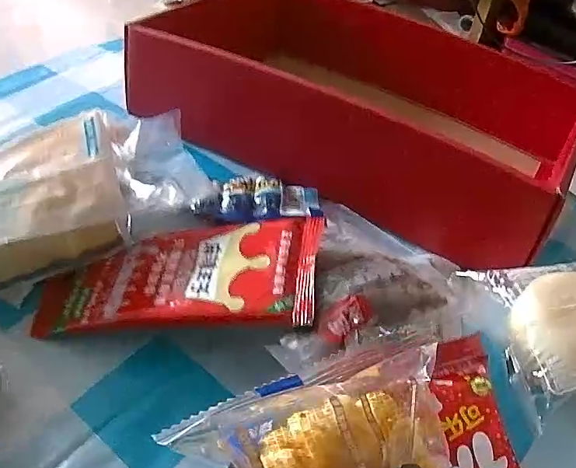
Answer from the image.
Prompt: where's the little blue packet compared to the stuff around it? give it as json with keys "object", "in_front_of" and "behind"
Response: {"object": "little blue packet", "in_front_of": "open red box", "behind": "long red packet"}

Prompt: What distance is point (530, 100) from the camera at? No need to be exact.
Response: 399 millimetres

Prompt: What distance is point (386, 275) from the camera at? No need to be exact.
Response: 247 millimetres

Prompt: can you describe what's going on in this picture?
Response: a bunch of wrapped snacks in clear, red and blue packaging are scattered around in front of a long open box. nothing seems to be in the part of the box you can see. a few darker objects are partly visible in the top right corner.

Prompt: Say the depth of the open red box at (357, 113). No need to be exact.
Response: 294 millimetres

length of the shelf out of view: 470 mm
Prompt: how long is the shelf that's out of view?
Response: 470 mm

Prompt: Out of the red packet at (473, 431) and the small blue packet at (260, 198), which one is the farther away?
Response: the small blue packet

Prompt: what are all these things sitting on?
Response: they're on a blue and white checked cloth.

